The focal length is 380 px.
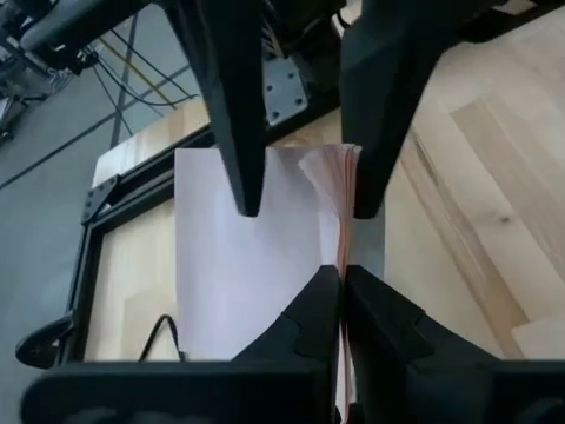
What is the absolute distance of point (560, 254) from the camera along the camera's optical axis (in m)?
0.24

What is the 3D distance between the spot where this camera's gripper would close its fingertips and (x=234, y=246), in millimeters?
40

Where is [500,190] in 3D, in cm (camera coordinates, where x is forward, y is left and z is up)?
(27.8, -16.6, 1.7)

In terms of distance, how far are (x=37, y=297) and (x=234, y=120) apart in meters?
2.38

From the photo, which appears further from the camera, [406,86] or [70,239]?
[70,239]

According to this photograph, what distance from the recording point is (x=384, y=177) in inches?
4.11

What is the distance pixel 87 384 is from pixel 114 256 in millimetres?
482

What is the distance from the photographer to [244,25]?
8.8 centimetres

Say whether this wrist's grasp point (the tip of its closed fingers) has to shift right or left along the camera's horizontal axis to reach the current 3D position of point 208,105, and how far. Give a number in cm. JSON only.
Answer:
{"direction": "left", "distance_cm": 3.5}

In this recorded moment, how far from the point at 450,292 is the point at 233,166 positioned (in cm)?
22.0

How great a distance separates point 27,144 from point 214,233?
3.77m

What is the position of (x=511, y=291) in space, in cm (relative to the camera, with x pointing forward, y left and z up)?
(24.1, -15.1, -5.3)

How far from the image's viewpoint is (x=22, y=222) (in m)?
2.58

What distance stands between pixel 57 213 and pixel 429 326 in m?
2.72

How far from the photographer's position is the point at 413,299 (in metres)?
0.27

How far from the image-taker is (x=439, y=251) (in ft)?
0.92

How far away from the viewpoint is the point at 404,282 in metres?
0.28

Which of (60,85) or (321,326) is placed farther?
(60,85)

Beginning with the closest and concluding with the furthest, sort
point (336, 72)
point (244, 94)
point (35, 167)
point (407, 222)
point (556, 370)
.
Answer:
point (556, 370) → point (244, 94) → point (407, 222) → point (336, 72) → point (35, 167)

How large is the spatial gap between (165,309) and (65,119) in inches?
128.35

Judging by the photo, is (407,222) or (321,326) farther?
(407,222)

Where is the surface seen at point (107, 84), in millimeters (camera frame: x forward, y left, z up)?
(3045, 1355, 993)

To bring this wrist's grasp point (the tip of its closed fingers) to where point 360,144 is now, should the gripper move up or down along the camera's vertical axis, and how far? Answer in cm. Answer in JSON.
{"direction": "up", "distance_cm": 3.9}

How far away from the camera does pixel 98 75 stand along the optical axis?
3205 mm

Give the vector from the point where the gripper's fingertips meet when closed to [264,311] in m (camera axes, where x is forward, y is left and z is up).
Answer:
(0.016, 0.023, -0.013)

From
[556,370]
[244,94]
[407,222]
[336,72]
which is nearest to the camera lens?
[556,370]

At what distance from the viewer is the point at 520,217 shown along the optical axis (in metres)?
0.26
